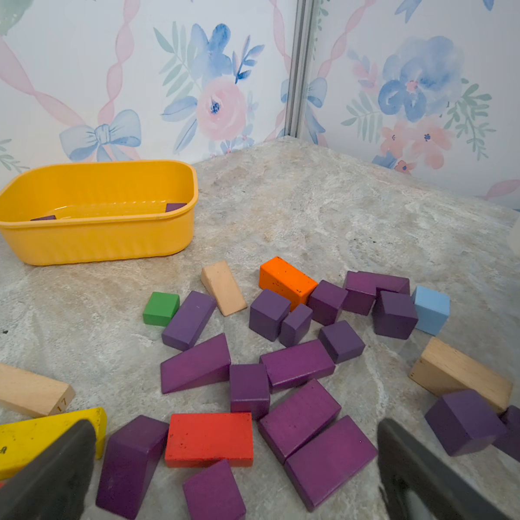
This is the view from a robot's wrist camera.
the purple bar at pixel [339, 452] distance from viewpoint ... 7.8 in
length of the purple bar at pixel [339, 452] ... 2.4 in
